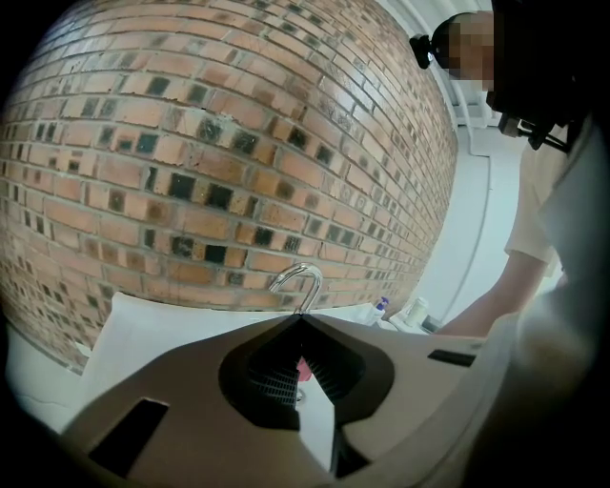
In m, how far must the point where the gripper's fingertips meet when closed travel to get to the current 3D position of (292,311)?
0.407

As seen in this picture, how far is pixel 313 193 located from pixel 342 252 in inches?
9.06

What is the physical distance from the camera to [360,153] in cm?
37.3

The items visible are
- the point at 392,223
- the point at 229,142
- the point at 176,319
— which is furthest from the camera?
the point at 392,223

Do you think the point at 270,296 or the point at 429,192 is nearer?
the point at 270,296

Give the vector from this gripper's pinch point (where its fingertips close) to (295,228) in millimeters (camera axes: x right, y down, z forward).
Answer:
(-24, -86, 255)

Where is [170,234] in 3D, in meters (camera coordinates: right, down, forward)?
(-0.273, -0.012, 0.236)

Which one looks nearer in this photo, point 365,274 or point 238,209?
point 238,209

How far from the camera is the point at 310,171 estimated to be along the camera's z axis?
1.073 feet

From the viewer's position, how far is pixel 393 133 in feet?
1.329

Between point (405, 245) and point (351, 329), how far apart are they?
0.842m

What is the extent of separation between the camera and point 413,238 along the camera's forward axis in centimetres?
73.7

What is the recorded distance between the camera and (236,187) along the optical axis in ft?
0.885

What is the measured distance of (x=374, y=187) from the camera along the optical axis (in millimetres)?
443

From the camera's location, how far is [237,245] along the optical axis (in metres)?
0.312

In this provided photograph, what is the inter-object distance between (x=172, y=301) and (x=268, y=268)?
0.883ft

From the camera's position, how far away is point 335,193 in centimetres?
38.3

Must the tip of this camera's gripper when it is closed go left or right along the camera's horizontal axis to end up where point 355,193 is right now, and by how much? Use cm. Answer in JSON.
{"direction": "right", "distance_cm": 15.8}

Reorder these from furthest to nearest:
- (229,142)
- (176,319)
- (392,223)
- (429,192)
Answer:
(429,192) > (392,223) > (176,319) > (229,142)

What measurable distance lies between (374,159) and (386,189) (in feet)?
0.428

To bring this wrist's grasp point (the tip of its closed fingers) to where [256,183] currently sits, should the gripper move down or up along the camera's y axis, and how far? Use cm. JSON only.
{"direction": "up", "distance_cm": 17.5}

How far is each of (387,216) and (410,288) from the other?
0.981 metres

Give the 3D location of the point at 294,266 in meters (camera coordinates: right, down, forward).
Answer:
(-0.015, 0.055, 0.303)

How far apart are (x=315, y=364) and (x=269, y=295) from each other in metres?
0.345

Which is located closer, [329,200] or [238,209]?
[238,209]

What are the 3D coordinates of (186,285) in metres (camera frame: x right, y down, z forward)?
(-0.278, 0.107, 0.282)

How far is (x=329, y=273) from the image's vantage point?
0.483 m
